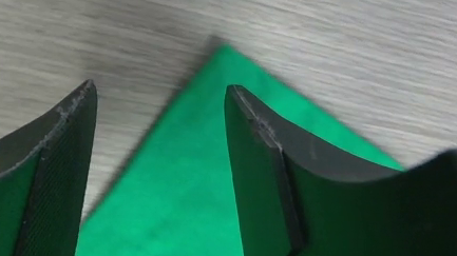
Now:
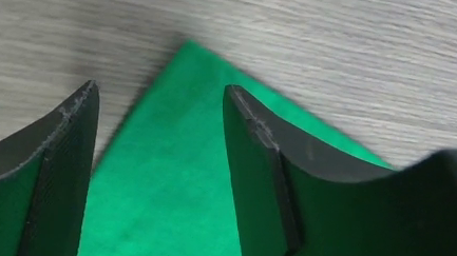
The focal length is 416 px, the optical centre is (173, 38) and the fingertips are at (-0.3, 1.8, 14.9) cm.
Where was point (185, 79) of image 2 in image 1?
[218, 83]
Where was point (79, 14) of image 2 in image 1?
[118, 14]
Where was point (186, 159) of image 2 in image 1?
[215, 161]
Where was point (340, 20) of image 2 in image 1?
[374, 30]
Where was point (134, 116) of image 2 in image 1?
[167, 117]
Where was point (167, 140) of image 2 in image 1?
[197, 142]
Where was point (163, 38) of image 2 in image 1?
[198, 41]
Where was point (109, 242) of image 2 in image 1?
[135, 240]
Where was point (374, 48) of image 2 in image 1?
[407, 60]
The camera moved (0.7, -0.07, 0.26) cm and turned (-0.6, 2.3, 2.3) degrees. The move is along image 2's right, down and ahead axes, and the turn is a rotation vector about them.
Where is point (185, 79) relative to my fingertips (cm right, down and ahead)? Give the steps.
Same point in image 1: (218, 83)
Lens distortion: small
With the camera's turn undone = (218, 83) rotated by (0.6, -2.3, -2.3) degrees = (203, 77)
Parallax in x = 203 - 185 = 18 px
Pixels from centre = 203 - 173 = 30 px
Depth = (focal length × move right - pixels from centre × move ahead) / parallax = (416 × 0.7 - 30 × 0.26) / 18 = (291.2 - 7.8) / 18 = 283.4 / 18 = 15.7 cm
Right of the camera = (x - centre x) × depth / focal length = (185 - 173) × 15.7 / 416 = 0.5 cm
Down from the camera = (y - centre y) × depth / focal length = (79 - 38) × 15.7 / 416 = 1.5 cm
From the fingertips = (right, down, depth) - fingertips = (0.5, 1.5, 15.7) - (-0.3, 1.8, 14.9) = (0.8, -0.3, 0.8) cm
Between the fingers? maybe
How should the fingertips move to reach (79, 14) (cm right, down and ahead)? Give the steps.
Same point in image 1: (118, 14)
Lens distortion: small
With the camera's turn undone = (118, 14) rotated by (0.6, -2.3, -2.3) degrees = (100, 12)
Parallax in x = 100 - 79 = 21 px
Pixels from centre = 100 - 173 = -73 px
Depth = (focal length × move right - pixels from centre × move ahead) / parallax = (416 × 0.7 - (-73) × 0.26) / 21 = (291.2 - (-18.98)) / 21 = 310.18 / 21 = 14.8 cm
Right of the camera = (x - centre x) × depth / focal length = (79 - 173) × 14.8 / 416 = -3.3 cm
Down from the camera = (y - centre y) × depth / focal length = (14 - 38) × 14.8 / 416 = -0.9 cm
From the fingertips = (right, down, depth) - fingertips = (-3.3, -0.9, 14.8) - (-0.3, 1.8, 14.9) = (-3.0, -2.7, -0.1) cm
Between the fingers? no
